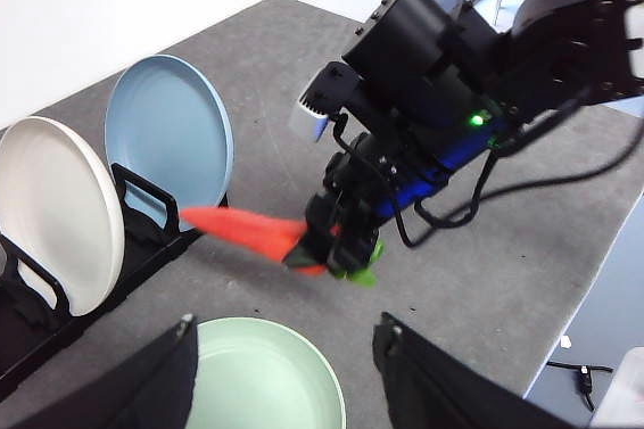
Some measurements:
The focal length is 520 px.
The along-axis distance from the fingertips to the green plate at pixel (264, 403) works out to 272 millimeters.
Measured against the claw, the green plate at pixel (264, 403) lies left.
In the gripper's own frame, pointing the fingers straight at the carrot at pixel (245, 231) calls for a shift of 40 millimeters left and 98 millimeters down.
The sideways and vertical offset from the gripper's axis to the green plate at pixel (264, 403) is 22 millimeters left and 245 millimeters down.
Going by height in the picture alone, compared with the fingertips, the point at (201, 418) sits lower.
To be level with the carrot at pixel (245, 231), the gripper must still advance 328 millimeters.
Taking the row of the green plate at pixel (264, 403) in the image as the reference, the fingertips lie above it.
